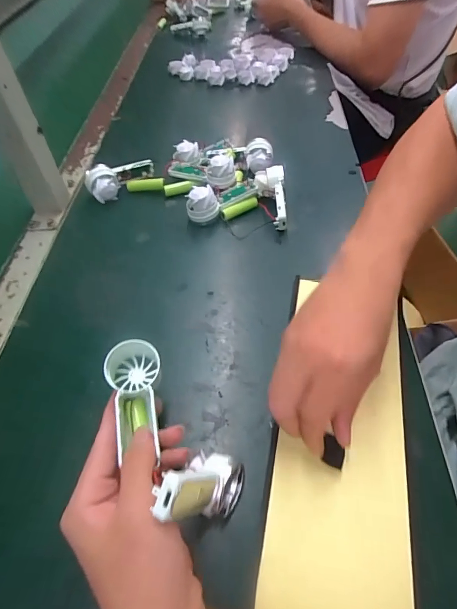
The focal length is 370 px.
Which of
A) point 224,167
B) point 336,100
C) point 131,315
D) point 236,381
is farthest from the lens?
point 336,100

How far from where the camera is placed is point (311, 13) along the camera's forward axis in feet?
2.458

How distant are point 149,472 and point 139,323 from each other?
171 millimetres

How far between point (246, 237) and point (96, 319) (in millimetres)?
198

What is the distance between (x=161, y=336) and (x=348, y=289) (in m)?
0.189

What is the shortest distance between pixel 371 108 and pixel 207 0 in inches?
18.71

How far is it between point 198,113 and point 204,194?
1.071ft

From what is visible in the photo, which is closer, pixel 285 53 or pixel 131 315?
pixel 131 315

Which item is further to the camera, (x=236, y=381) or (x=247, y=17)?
(x=247, y=17)

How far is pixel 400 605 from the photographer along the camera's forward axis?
236mm

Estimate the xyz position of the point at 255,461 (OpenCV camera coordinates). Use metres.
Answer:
(0.022, 0.129, 0.300)

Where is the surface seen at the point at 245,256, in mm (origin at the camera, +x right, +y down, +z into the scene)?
(20, -57, 432)

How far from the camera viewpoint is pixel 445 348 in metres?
0.440

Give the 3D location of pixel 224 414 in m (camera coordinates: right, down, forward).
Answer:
(-0.004, 0.096, 0.319)

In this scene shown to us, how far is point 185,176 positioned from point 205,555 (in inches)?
16.68

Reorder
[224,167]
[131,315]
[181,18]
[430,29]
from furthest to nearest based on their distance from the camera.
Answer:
1. [181,18]
2. [430,29]
3. [224,167]
4. [131,315]

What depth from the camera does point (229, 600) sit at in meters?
0.243

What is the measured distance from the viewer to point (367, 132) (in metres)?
0.889

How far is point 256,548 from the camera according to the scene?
266 mm

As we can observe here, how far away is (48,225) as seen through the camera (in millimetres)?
460

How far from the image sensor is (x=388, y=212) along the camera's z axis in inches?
12.14

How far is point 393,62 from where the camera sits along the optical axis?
70.2 centimetres
